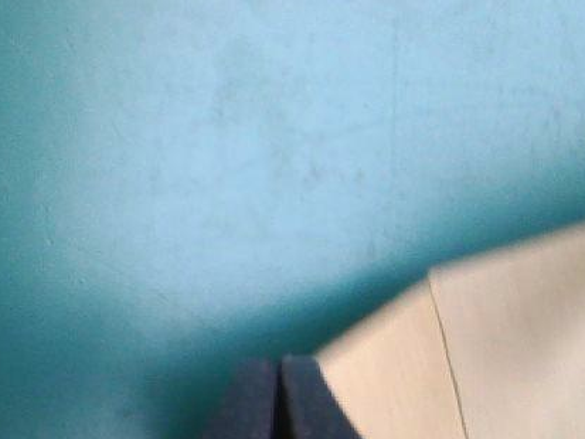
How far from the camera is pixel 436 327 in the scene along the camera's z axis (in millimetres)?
256

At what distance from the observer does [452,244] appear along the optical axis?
264 millimetres

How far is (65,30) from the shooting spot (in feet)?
0.712

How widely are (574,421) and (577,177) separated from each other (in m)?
0.096

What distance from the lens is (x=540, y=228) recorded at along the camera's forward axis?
278 millimetres

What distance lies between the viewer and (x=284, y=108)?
0.795 feet

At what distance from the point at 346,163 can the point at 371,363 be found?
71 mm

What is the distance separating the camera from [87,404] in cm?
21.6

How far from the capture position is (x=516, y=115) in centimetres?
27.7

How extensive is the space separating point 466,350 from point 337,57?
0.384 ft

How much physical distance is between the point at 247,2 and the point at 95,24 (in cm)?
5.2

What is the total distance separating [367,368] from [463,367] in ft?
0.134

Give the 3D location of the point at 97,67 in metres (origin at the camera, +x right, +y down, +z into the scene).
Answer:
(-0.062, -0.048, 0.220)

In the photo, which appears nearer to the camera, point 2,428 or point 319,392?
point 319,392

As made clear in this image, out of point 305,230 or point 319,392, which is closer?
point 319,392

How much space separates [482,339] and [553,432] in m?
0.048

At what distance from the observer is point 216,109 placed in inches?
9.20

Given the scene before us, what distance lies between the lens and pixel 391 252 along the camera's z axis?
255 millimetres

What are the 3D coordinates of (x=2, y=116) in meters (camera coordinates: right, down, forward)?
(-0.087, -0.031, 0.210)

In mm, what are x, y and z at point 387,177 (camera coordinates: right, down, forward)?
(34, -15, 256)
